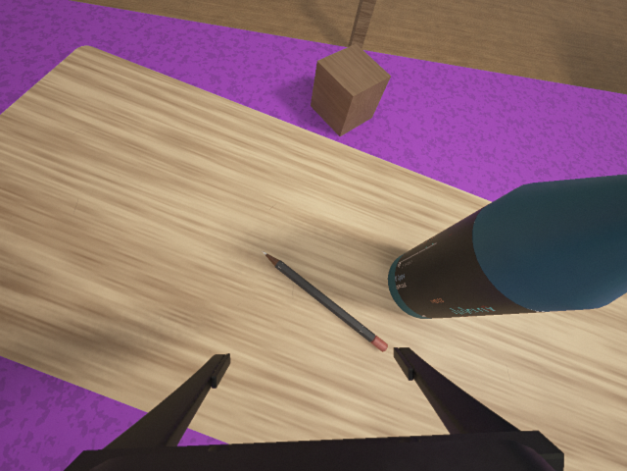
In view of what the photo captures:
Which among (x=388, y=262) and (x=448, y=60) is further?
(x=448, y=60)

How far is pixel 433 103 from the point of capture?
0.321 m

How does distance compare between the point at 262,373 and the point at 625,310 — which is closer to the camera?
the point at 262,373

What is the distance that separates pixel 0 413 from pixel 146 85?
0.297 meters

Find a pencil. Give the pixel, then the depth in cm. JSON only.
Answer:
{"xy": [328, 303], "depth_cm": 20.8}

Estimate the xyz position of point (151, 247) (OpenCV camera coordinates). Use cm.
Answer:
(-13.7, 1.0, 21.1)

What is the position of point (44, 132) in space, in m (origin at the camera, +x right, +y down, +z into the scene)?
(-0.251, -0.096, 0.233)

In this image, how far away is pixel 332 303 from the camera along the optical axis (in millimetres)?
208

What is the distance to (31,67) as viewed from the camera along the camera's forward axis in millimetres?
257

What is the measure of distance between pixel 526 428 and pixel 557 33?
103.59 inches

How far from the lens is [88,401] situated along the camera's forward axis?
0.171 m

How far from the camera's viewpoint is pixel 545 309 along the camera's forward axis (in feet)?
0.381

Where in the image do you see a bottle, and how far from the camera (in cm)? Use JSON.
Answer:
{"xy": [522, 254], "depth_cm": 10.6}

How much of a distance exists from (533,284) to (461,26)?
2.169 meters

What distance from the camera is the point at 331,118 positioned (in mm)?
273

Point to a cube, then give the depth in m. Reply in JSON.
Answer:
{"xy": [348, 88], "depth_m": 0.234}

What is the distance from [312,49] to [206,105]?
16.2 centimetres

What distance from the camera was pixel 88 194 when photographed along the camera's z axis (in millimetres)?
219

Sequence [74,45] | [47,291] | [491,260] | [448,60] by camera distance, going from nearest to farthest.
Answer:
[491,260] → [47,291] → [74,45] → [448,60]

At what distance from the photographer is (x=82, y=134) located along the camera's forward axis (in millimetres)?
238
